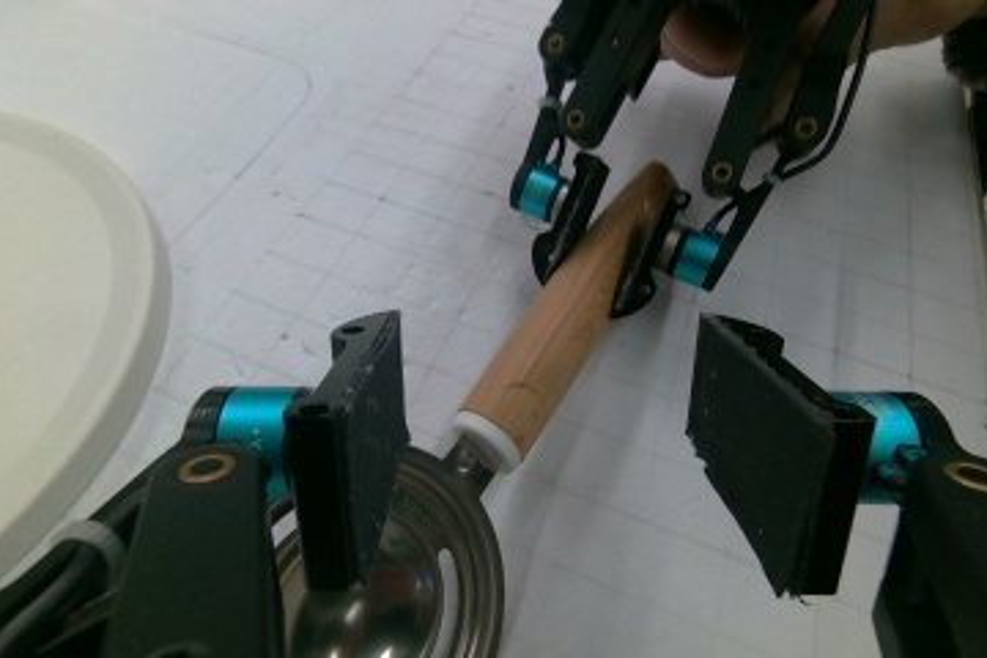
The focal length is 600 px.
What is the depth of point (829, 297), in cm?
20.7
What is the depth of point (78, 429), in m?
0.16
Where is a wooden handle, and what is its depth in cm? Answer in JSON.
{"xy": [522, 390], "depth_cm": 14.6}
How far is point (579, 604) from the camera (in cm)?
14.8
